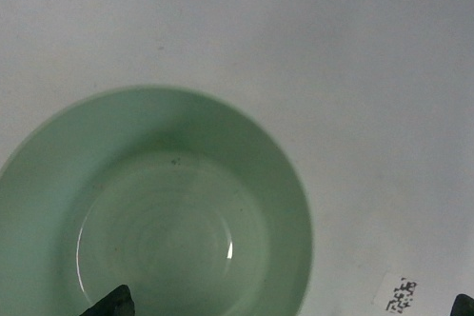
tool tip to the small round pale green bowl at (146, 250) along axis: 6.9 centimeters
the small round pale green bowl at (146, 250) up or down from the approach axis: down
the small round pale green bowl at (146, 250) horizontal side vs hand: left
